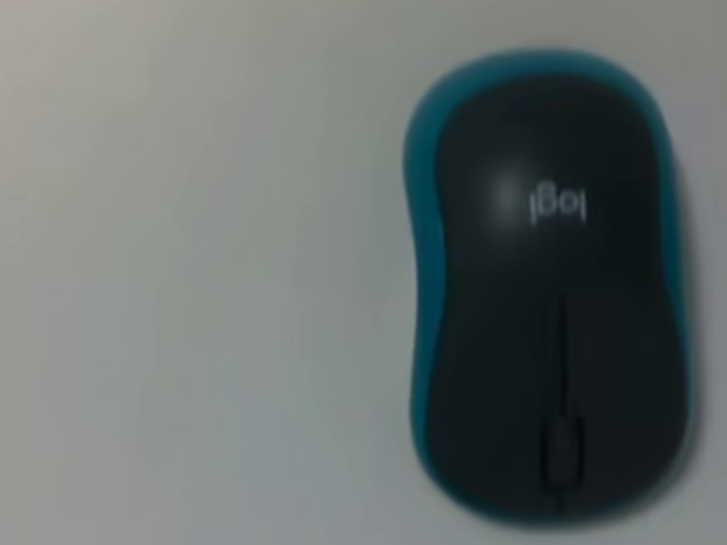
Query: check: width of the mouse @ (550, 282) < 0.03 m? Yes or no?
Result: No.
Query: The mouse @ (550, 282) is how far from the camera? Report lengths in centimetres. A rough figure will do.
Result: ~21 cm.
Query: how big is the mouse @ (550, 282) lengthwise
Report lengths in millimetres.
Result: ~94 mm.
